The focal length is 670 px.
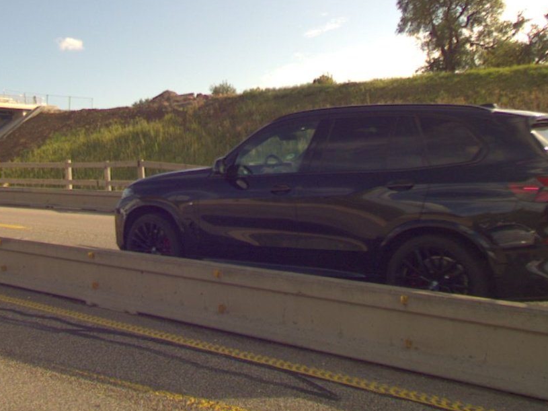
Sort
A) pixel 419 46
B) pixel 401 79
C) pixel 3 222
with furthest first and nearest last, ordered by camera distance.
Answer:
pixel 419 46, pixel 401 79, pixel 3 222

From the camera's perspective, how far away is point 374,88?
184ft

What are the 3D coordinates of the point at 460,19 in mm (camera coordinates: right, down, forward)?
(18243, -18003, 67732)

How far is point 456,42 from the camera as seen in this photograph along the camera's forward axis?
69.5 metres

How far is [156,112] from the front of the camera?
67456 millimetres

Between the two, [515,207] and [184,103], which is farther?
[184,103]

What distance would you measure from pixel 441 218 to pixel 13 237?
321 inches

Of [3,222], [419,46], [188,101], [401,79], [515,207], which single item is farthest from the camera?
[419,46]

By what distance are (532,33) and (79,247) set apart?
54.2m

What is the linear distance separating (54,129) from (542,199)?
74.3 metres

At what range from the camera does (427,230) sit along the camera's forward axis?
5.32 metres

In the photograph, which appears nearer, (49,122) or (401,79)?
(401,79)

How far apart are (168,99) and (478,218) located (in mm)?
67438

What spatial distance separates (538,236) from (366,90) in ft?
172

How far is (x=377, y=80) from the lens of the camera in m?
68.0

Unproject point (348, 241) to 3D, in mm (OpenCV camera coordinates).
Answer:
(602, 276, 5773)

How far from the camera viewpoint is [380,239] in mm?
5646

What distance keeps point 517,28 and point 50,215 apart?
5007 cm

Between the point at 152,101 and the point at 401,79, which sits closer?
the point at 401,79

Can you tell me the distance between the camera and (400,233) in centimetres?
536

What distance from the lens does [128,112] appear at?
71.1 meters

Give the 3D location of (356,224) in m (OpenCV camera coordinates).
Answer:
(0.65, 0.14, 5.58)

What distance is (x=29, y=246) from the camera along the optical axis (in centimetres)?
1004
